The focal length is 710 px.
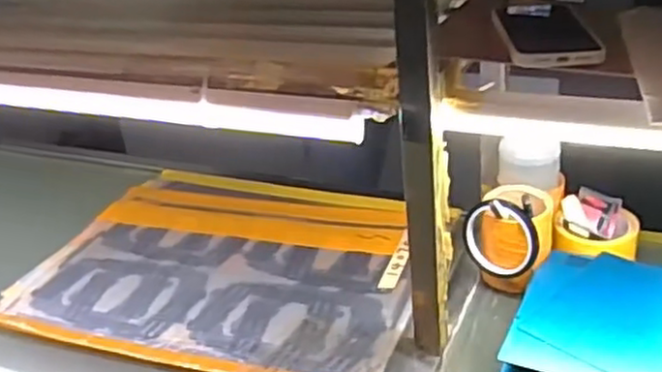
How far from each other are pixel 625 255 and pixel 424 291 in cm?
26.6

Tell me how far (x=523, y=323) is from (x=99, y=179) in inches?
28.54

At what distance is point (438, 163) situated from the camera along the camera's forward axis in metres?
0.648

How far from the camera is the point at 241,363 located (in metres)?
0.764

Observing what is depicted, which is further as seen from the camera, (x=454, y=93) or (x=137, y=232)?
(x=137, y=232)

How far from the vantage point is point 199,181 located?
1142mm

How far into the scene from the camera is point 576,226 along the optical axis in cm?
85.1

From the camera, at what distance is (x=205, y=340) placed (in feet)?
2.636

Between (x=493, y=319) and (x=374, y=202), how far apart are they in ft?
0.926

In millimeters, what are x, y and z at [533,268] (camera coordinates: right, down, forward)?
(230, 94, 804)

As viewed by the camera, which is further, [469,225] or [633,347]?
[469,225]

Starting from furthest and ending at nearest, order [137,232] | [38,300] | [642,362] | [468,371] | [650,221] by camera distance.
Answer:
[137,232] → [38,300] → [650,221] → [468,371] → [642,362]

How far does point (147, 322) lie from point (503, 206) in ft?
1.432

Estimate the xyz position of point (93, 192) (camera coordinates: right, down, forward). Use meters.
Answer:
(-0.373, 0.010, 1.110)

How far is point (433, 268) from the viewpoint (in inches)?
27.59

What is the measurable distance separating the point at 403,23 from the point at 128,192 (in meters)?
0.673

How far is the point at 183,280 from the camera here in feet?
2.977

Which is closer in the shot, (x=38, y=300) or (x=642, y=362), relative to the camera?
(x=642, y=362)

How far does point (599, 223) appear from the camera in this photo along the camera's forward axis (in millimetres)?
831

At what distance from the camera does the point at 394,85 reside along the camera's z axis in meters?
0.617

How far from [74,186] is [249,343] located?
1.590 feet

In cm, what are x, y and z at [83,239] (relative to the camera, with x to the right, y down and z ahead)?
(-35.2, 7.6, 100.8)

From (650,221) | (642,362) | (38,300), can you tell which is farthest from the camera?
(38,300)
